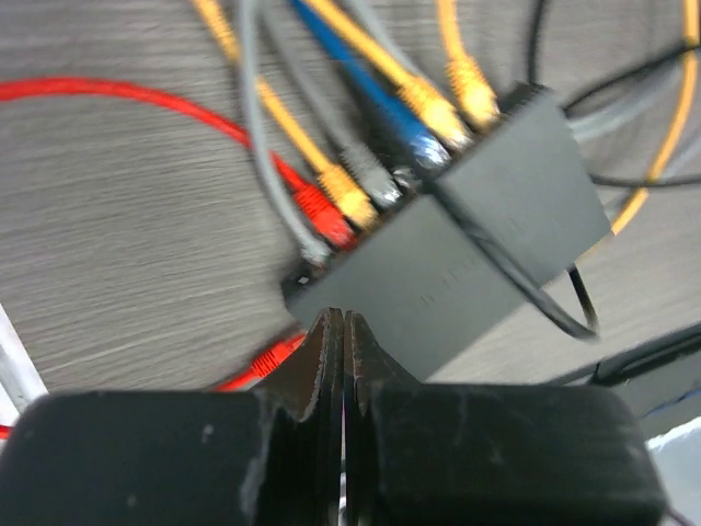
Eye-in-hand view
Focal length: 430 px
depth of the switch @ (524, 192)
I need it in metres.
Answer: 0.211
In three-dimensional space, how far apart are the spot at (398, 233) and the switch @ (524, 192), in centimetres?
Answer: 6.6
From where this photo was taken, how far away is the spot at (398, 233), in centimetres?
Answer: 20.4
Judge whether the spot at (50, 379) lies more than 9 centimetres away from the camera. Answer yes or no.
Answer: Yes
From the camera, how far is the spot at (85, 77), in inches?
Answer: 6.4
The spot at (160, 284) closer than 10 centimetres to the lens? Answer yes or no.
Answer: No
